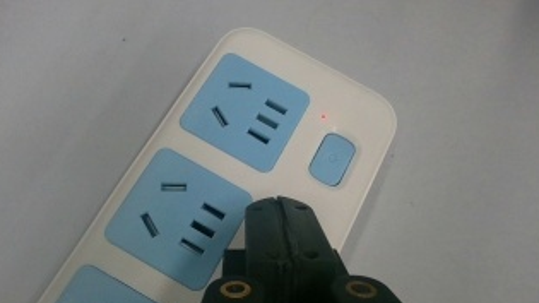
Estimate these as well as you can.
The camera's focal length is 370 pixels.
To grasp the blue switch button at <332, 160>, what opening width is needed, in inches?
approximately 0.4 in
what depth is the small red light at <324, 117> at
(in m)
approximately 0.124 m
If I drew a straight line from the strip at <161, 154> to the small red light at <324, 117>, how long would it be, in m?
approximately 0.055 m
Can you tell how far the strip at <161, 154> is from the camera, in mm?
approximately 116 mm
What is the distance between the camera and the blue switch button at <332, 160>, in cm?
approximately 12.1 cm
